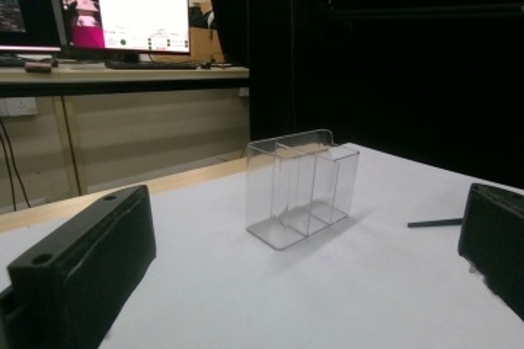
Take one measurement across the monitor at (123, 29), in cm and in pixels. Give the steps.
Actual span ≈ 60.1 cm
Edge pixels: (64, 29), (188, 29)
Apparent span = 188 − 64 = 124 px
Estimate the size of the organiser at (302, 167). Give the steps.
Actual span ≈ 12.5 cm
Edge pixels: (302, 133), (302, 239)
Apparent span = 239 − 133 = 106 px
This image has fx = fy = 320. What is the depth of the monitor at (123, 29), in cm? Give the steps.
Distance from the camera = focal length × actual span / apparent span = 320 × 60.1 / 124 = 155.1 cm
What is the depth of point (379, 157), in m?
0.637
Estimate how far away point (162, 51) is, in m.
1.745
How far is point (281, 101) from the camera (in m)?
1.437
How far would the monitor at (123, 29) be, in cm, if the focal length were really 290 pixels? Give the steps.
Distance from the camera = focal length × actual span / apparent span = 290 × 60.1 / 124 = 140.6 cm
